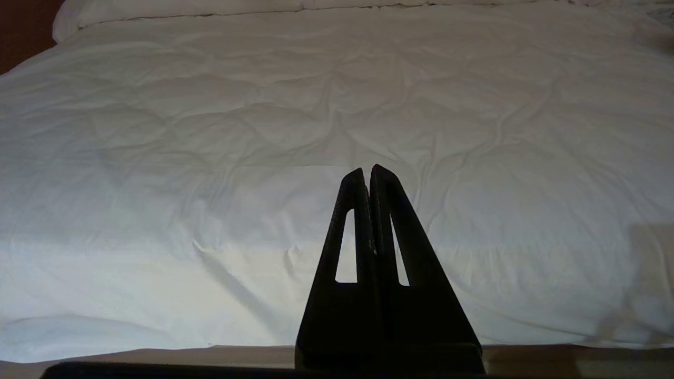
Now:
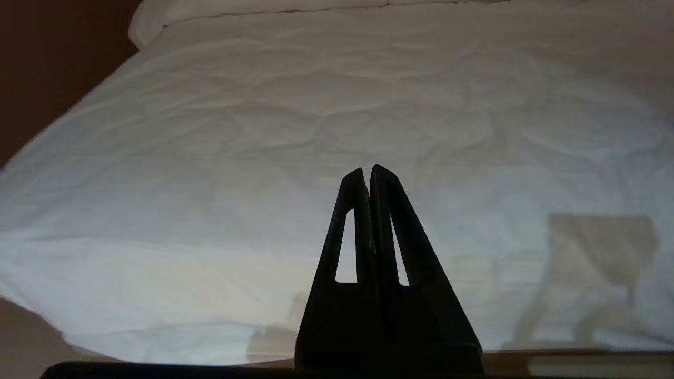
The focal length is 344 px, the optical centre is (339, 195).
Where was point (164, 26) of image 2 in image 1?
[79, 28]
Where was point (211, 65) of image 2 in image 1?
[101, 67]
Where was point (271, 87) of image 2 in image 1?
[147, 89]
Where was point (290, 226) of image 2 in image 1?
[97, 221]
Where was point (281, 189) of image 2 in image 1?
[100, 187]
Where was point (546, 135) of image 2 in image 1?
[376, 137]
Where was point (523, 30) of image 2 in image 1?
[419, 35]
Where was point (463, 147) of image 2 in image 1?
[288, 148]
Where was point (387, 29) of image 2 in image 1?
[288, 33]
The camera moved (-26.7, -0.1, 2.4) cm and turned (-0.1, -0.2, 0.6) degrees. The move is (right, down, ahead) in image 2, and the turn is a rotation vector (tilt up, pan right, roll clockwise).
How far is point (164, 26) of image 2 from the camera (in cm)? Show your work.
Match in image 1: (79, 28)
Lens distortion: small
Without the rotation = (79, 28) rotated by (0.1, 0.2, -0.6) degrees = (79, 30)
Disparity in x = 79 - 164 = -85 px
Pixels from centre = 79 - 339 = -260 px
Depth = (focal length × move right - pixels from centre × move ahead) / disparity = (344 × (-26.7) - (-260) × 2.4) / (-85) = (-9184.8 - (-624)) / (-85) = -8560.8 / (-85) = 100.7 cm
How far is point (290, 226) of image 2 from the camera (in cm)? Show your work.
Match in image 1: (97, 221)
Lens distortion: small
Without the rotation = (97, 221) rotated by (0.1, 0.2, -0.6) degrees = (99, 223)
Disparity in x = 99 - 290 = -191 px
Pixels from centre = 99 - 339 = -240 px
Depth = (focal length × move right - pixels from centre × move ahead) / disparity = (344 × (-26.7) - (-240) × 2.4) / (-191) = (-9184.8 - (-576)) / (-191) = -8608.8 / (-191) = 45.1 cm
